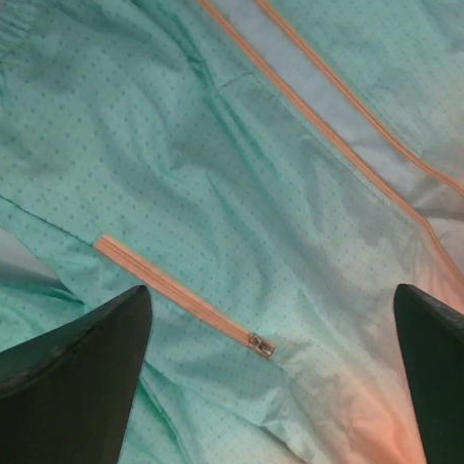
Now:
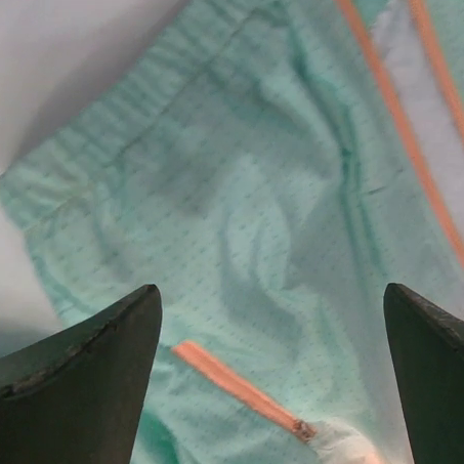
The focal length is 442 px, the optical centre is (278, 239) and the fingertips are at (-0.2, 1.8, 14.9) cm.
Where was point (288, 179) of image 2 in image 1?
[139, 67]
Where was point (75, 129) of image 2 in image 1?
out of view
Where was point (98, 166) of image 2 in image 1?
out of view
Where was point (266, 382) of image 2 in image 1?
[200, 284]
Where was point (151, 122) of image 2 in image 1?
[19, 40]
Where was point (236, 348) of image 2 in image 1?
[149, 234]
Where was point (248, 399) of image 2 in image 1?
[190, 308]
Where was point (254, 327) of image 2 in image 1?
[155, 204]
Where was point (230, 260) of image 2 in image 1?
[112, 137]
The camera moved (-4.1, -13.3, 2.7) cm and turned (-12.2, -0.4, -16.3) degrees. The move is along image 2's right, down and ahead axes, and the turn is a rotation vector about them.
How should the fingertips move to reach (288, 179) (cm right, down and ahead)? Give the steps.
In image 1: (139, 67)
Lens distortion: small
With the camera's turn undone = (139, 67) rotated by (12.2, 0.4, 16.3) degrees = (200, -89)
Parallax in y = -89 - 179 = -268 px
Pixels from centre = -89 - 239 = -328 px
Depth = (focal length * move down - pixels from centre * move ahead) / parallax = (442 * (-13.3) - (-328) * 2.7) / (-268) = (-5878.6 - (-885.6)) / (-268) = -4993 / (-268) = 18.6 cm
Right of the camera = (x - centre x) * depth / focal length = (288 - 278) * 18.6 / 442 = 0.4 cm
Down from the camera = (y - centre y) * depth / focal length = (179 - 239) * 18.6 / 442 = -2.5 cm
Offset = (right, down, depth) - fingertips = (0.4, -2.5, 18.6) - (-0.2, 1.8, 14.9) = (0.6, -4.3, 3.7) cm
Between the fingers? no
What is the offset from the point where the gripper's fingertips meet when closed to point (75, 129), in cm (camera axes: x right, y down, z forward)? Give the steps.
In image 1: out of view, so can't triangulate
Depth ~ 15.3 cm
Right of the camera = (x - centre x) * depth / focal length = (75 - 278) * 15.3 / 442 = -7.0 cm
Down from the camera = (y - centre y) * depth / focal length = (129 - 239) * 15.3 / 442 = -3.8 cm
Offset = (right, down, depth) - fingertips = (-7.0, -3.8, 15.3) - (-0.2, 1.8, 14.9) = (-6.8, -5.6, 0.4) cm
Between the fingers? no
